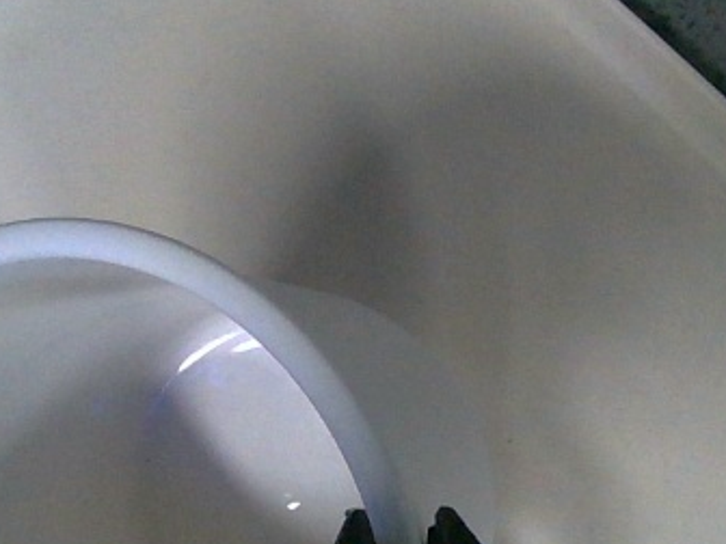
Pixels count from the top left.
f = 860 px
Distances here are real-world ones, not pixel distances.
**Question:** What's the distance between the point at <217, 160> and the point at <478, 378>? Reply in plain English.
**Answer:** Taking depth into account, the point at <217, 160> and the point at <478, 378> are 88 millimeters apart.

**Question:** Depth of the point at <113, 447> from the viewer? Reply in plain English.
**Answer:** Along the camera's viewing axis, the point at <113, 447> is 168 millimeters out.

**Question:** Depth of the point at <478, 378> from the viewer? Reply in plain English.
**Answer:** Looking through the camera, the point at <478, 378> is about 205 millimeters away.

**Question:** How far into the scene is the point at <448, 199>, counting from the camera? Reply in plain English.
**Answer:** The range from the camera to the point at <448, 199> is 216 millimeters.

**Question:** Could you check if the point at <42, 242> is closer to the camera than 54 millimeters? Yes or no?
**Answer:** No

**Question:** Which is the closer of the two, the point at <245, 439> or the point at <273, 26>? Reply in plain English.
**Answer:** Between the point at <273, 26> and the point at <245, 439>, the nearer to the camera turns out to be the point at <245, 439>.

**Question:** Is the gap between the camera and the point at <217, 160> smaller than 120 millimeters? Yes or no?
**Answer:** No

